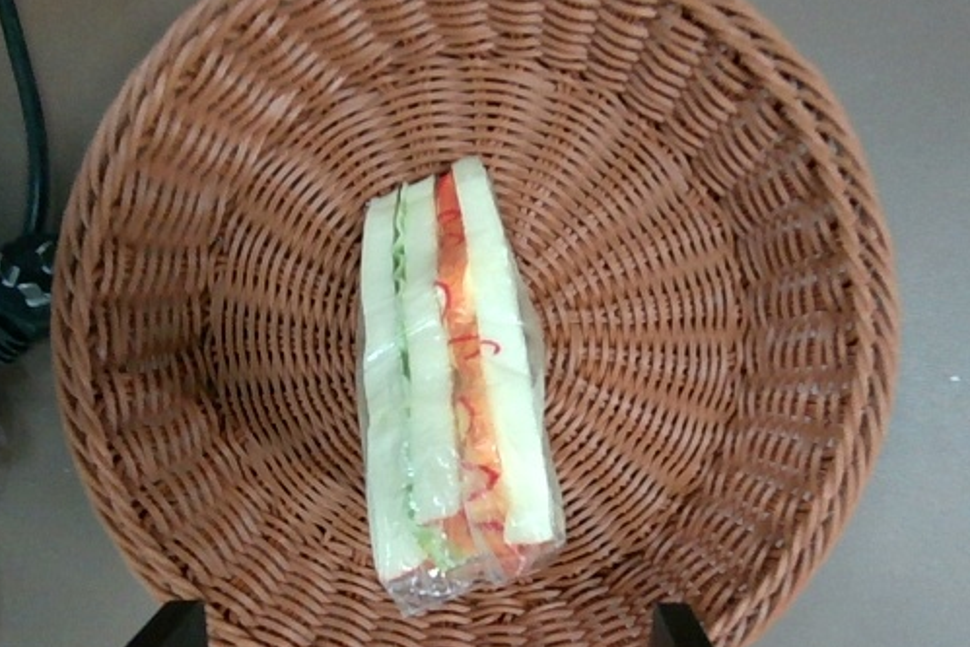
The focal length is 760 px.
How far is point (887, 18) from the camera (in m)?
0.296
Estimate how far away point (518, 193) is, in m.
0.287
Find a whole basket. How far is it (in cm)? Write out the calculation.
Pixel: (691, 210)
Edge pixels: (55, 321), (895, 321)
Size in the image = 895 - 55 = 840 px
Physical size ~ 28.9 cm
Depth = focal length * physical size / size in the image = 760 * 28.9 / 840 = 26.1 cm
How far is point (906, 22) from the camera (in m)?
0.296
